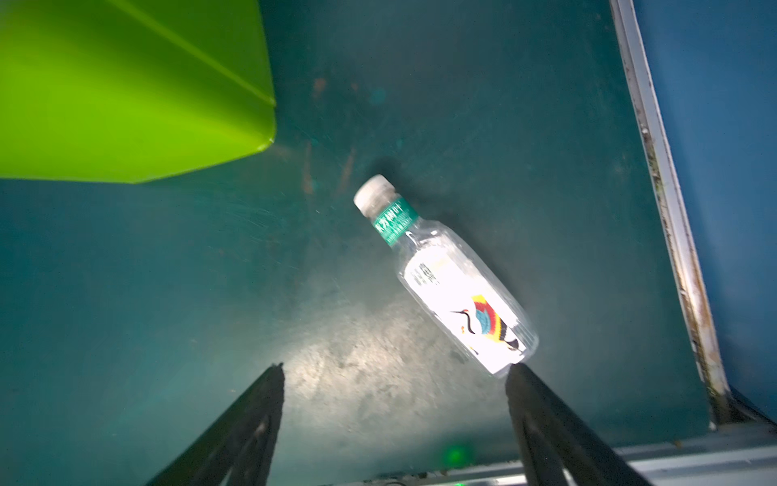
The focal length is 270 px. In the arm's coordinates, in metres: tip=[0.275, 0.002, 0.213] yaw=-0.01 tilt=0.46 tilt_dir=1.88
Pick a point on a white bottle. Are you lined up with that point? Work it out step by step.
White bottle: pixel (446, 277)
Spot straight below the gripper: (413, 277)
Gap right in the image ≈ 0.029 m
Gap up in the image ≈ 0.002 m
Image right, in the arm's axes = (cos(yaw), sin(yaw)) = (cos(-0.01), sin(-0.01)) = (1.000, -0.010)
Image up, in the arm's axes = (-sin(yaw), cos(yaw)) = (0.010, 1.000)
Move = gap right × image right + gap up × image up = 0.029 × (1.000, -0.010) + 0.002 × (0.010, 1.000) = (0.029, 0.002) m
New position = tip + move = (0.275, 0.002) + (0.029, 0.002) = (0.304, 0.004) m
Length of the move = √(0.029² + 0.002²) = 0.029 m
Lined up (within 0.02 m)? 0.029 ≥ 0.02, so no
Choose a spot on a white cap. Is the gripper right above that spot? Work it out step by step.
White cap: pixel (376, 186)
Spot straight below the gripper: (413, 277)
Gap right in the image ≈ -0.036 m
Gap up in the image ≈ 0.080 m
Image right, in the arm's axes = (cos(yaw), sin(yaw)) = (cos(-0.01), sin(-0.01)) = (1.000, -0.010)
Image up, in the arm's axes = (-sin(yaw), cos(yaw)) = (0.010, 1.000)
Move = gap right × image right + gap up × image up = -0.036 × (1.000, -0.010) + 0.080 × (0.010, 1.000) = (-0.035, 0.080) m
New position = tip + move = (0.275, 0.002) + (-0.035, 0.080) = (0.240, 0.082) m
Length of the move = √((-0.035)² + 0.080²) = 0.087 m
Lined up (within 0.02 m)? 0.087 ≥ 0.02, so no
